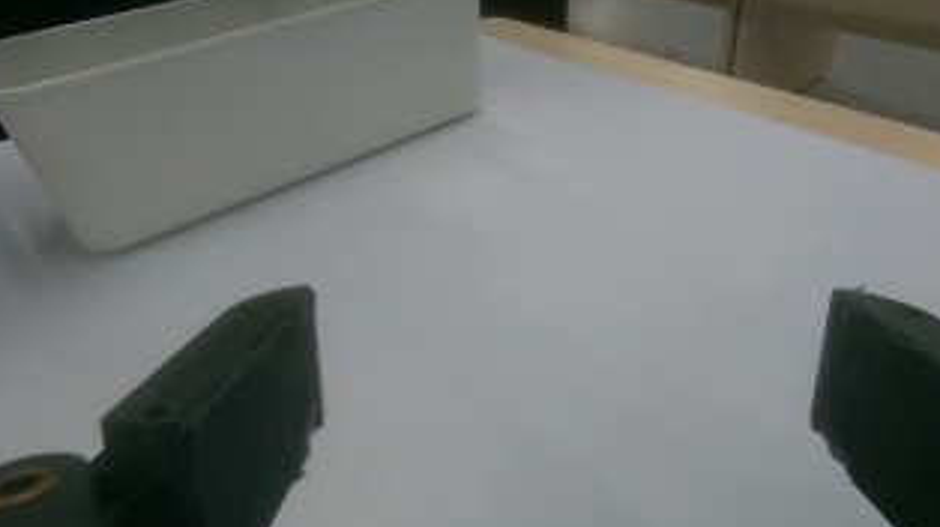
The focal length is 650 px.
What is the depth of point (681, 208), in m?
0.349
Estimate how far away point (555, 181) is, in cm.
38.0
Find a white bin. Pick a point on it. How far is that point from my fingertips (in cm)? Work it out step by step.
Where the fingertips would meet: pixel (559, 316), depth: about 11.2 cm
White bin: pixel (175, 106), depth: about 32.5 cm
Ahead = object depth - fingertip depth = 32.5 - 11.2 = 21.3 cm
Right of the fingertips: about -17.6 cm
Down from the fingertips: about -9.3 cm
Straight-line distance = sqrt(ahead^2 + right^2 + down^2) = sqrt(21.3^2 + (-17.6)^2 + (-9.3)^2) = 29.2 cm
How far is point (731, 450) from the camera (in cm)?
22.6
